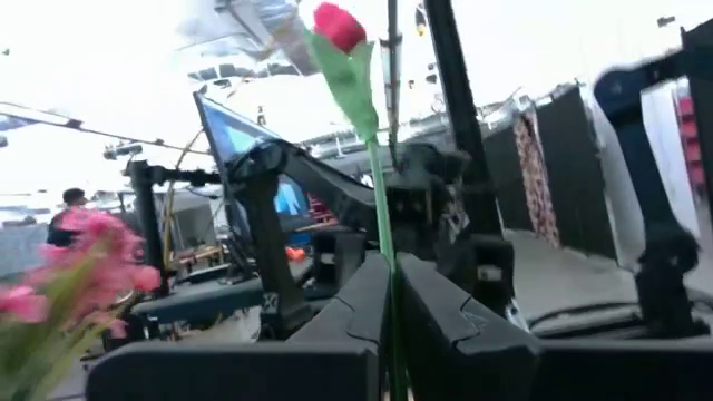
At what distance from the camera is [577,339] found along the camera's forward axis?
0.555m

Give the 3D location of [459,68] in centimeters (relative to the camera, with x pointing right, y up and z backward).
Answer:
(15.0, 20.4, -54.1)

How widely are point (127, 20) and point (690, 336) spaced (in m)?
4.035

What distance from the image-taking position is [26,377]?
212 millimetres

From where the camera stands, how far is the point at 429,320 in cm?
7.0

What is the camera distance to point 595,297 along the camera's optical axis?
106.64 inches

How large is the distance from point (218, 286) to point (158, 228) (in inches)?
10.02

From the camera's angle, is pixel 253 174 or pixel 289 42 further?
pixel 289 42

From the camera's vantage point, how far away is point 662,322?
1.736 ft

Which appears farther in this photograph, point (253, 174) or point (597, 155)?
point (597, 155)

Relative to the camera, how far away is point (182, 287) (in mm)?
1055

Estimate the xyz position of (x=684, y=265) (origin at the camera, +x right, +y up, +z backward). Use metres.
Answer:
(0.468, -0.089, -0.514)

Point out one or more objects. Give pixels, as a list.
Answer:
- bud (341, 26)

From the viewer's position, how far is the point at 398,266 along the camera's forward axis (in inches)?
3.71

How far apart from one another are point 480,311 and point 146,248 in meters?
1.129

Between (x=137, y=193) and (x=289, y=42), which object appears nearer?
(x=137, y=193)

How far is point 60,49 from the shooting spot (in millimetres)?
3152

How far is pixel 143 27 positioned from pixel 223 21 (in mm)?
696
